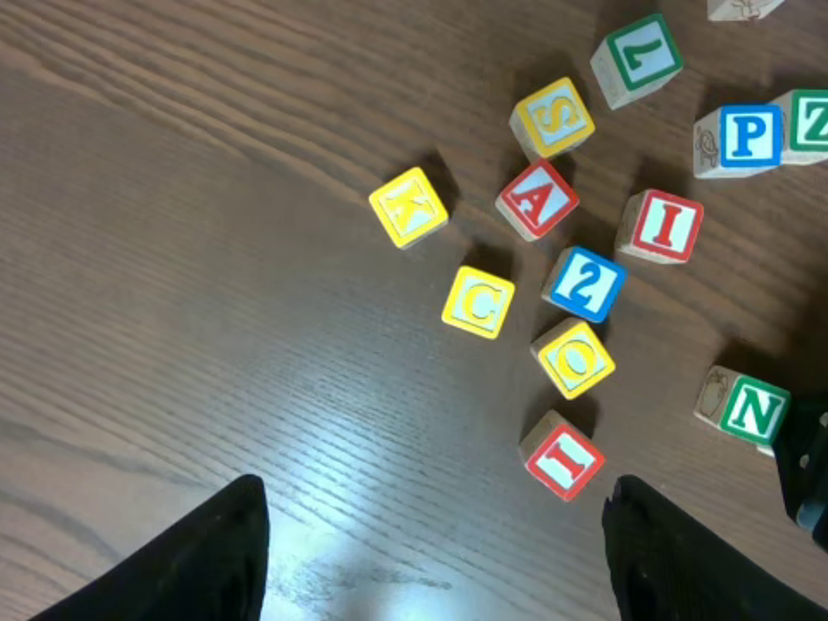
axial distance tip to the blue-lettered cube at pixel (587, 278)	18 centimetres
axial distance tip to the yellow block at pixel (406, 204)	20 centimetres
fingertip-to-blue-lettered cube at pixel (587, 278) lateral offset	right 8 centimetres
the yellow block at pixel (406, 204) L/R of the gripper	left
